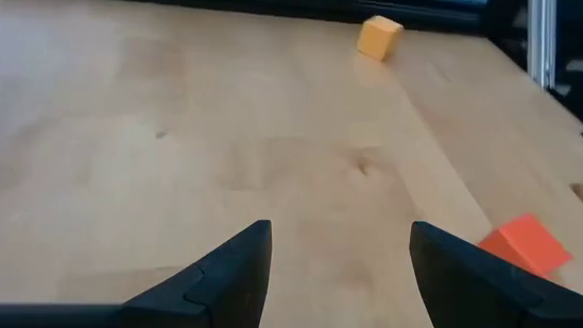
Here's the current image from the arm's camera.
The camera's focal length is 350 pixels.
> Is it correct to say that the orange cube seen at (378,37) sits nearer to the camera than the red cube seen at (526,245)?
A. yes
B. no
B
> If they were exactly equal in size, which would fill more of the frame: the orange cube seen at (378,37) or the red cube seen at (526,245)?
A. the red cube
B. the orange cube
A
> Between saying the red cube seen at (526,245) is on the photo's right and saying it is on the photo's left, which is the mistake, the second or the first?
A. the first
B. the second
B
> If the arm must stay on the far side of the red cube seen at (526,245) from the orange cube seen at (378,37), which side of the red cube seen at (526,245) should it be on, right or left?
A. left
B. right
B
